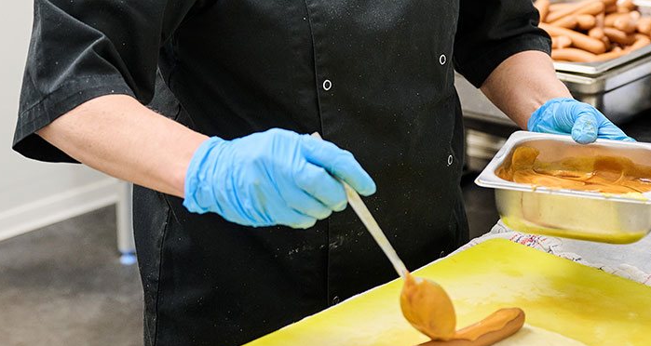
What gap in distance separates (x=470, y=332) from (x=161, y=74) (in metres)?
0.62

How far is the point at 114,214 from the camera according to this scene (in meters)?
4.18

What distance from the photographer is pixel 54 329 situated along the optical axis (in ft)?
10.6

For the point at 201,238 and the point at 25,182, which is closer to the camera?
the point at 201,238

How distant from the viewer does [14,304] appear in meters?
3.40

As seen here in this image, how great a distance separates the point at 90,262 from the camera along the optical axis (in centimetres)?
372

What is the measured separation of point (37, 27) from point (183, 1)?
0.63ft

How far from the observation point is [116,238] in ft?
12.9

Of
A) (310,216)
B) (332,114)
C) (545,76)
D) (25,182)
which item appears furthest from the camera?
(25,182)

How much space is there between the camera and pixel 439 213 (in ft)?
5.29

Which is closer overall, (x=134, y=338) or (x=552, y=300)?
(x=552, y=300)

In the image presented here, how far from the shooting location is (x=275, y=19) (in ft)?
4.56

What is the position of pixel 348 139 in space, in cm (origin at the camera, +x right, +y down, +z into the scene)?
(3, -5, 146)

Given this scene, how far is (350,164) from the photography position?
118 centimetres

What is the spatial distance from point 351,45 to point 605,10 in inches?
58.9

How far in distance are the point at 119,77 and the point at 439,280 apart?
53 cm

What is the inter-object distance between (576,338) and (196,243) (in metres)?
0.57

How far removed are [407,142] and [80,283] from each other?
2.31m

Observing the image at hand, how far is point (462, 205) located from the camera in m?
1.74

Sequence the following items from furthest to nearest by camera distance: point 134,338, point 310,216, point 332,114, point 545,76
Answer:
point 134,338 > point 545,76 > point 332,114 > point 310,216

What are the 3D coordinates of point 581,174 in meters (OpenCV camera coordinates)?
(0.38, 0.00, 1.48)

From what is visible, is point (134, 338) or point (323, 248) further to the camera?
point (134, 338)

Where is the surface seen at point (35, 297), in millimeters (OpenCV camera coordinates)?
(-997, 428, 3450)
